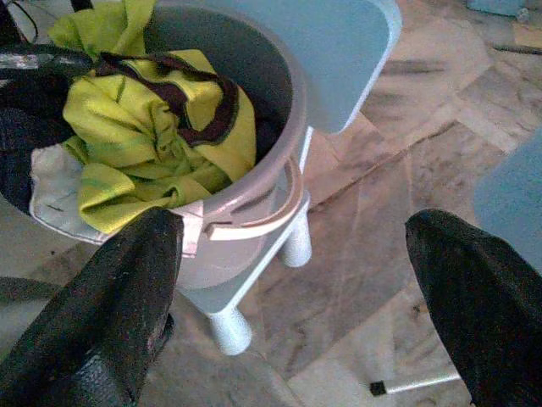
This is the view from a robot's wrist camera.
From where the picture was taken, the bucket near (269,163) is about 313 millimetres away.
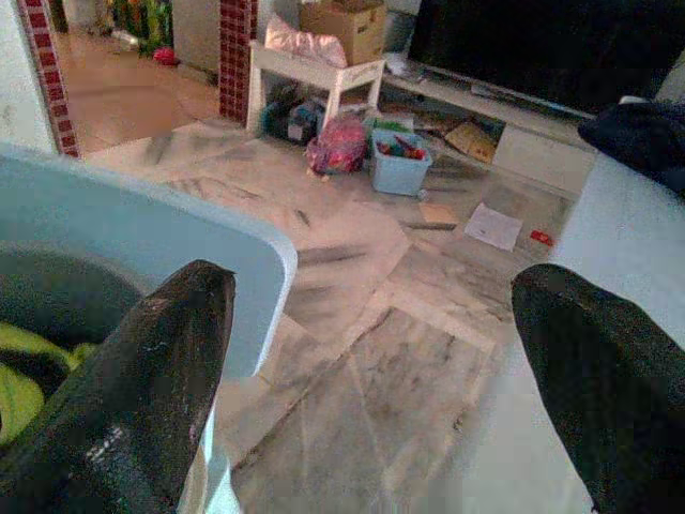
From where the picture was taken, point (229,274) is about 100 millimetres away.
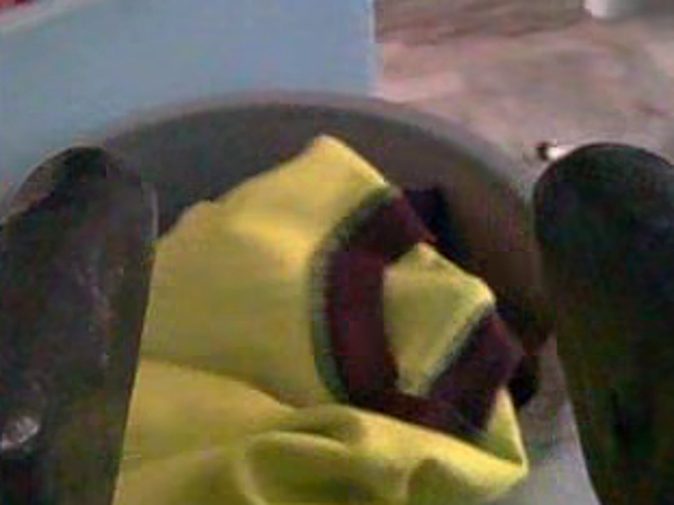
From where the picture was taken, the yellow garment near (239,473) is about 219 millimetres away.
